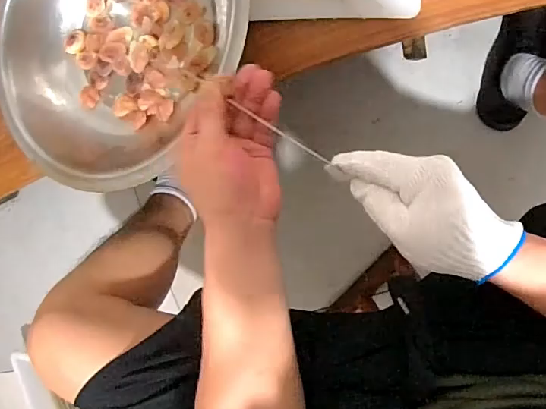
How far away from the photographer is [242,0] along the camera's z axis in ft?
1.27

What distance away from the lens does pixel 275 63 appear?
0.50 meters

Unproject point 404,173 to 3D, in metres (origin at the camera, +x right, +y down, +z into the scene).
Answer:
(0.095, -0.022, 0.328)

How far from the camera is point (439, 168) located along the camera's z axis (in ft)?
1.06

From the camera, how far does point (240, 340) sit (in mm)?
339

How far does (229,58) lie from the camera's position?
0.40 metres

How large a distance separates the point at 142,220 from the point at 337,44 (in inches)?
13.44

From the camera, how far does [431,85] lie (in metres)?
0.72

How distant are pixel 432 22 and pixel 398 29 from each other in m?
0.04

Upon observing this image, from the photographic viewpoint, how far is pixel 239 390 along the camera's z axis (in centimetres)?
33.0

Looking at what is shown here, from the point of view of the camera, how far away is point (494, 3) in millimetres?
415

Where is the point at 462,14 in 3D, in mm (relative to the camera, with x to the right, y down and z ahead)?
(188, -199, 428)

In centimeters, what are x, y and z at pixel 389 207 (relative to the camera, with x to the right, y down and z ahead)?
(8.6, 0.2, 33.7)

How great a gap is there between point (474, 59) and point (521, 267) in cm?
50.9

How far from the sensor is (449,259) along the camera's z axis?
0.32m
